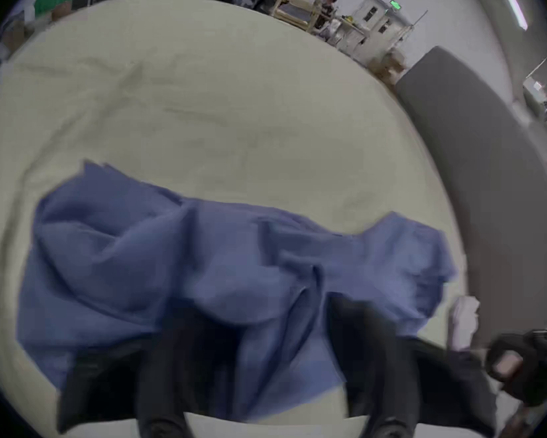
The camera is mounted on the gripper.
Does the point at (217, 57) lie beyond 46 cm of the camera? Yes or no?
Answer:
No
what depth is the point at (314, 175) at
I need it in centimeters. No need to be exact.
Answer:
20
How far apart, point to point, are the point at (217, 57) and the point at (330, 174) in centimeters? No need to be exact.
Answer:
25
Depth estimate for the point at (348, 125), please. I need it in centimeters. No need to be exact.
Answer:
30
